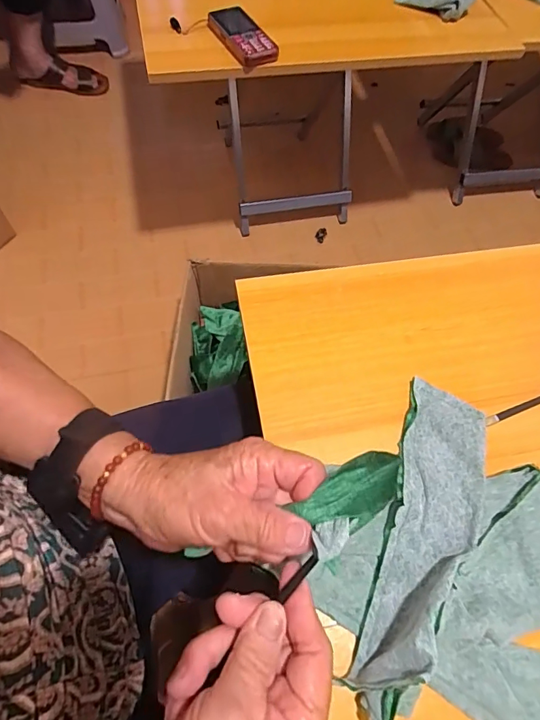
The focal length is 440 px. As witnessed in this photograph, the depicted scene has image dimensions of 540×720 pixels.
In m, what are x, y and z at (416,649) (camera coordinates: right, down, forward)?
(0.088, 0.171, 0.276)

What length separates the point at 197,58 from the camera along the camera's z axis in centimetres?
59.4

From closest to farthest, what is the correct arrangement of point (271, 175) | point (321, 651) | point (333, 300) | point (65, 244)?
point (321, 651) < point (333, 300) < point (65, 244) < point (271, 175)

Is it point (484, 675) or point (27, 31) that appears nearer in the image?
point (484, 675)

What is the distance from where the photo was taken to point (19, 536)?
0.29m

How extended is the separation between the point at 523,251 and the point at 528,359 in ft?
0.45

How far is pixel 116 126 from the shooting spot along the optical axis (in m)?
1.42

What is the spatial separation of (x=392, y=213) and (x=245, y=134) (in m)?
0.50

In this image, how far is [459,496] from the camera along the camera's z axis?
0.34m

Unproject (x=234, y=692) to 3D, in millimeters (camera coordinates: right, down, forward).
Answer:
(-17, 164, 233)

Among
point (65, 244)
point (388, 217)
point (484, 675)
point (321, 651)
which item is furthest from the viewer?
point (388, 217)

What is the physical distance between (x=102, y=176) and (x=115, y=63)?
0.56 meters

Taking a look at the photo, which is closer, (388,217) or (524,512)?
(524,512)

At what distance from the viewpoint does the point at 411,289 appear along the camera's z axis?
0.44m

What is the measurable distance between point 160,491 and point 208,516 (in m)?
0.03

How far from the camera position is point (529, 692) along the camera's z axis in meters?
0.30

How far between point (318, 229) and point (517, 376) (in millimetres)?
832

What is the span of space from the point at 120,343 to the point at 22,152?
0.81 meters

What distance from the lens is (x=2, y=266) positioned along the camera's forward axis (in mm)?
1025

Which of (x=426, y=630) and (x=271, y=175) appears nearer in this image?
(x=426, y=630)

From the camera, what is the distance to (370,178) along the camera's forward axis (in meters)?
1.58

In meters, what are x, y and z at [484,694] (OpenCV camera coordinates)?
(0.139, 0.214, 0.300)

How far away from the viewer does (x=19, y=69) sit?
137.3cm
